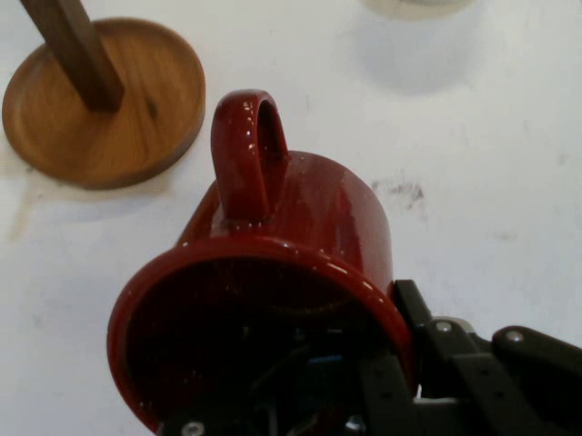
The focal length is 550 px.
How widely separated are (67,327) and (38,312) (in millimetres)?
23

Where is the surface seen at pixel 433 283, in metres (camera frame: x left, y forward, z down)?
(-0.087, 0.337, 0.041)

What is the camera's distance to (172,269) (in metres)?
0.13

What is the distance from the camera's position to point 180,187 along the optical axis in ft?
1.25

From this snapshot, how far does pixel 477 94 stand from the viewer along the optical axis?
40.0 centimetres

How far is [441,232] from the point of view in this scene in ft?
1.16

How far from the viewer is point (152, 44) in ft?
1.40

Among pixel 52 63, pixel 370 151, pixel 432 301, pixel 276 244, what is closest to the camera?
pixel 276 244

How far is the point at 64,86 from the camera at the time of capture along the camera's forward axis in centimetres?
41.4

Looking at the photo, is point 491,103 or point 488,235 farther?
point 491,103

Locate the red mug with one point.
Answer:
(300, 235)

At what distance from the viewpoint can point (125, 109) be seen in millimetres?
400

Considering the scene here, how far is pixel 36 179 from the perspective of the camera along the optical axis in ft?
1.30

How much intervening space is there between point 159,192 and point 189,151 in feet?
0.12

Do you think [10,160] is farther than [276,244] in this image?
Yes

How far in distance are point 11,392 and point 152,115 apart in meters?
0.20

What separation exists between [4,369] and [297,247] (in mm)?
282

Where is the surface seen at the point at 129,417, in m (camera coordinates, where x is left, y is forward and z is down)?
(0.092, 0.316, 0.114)
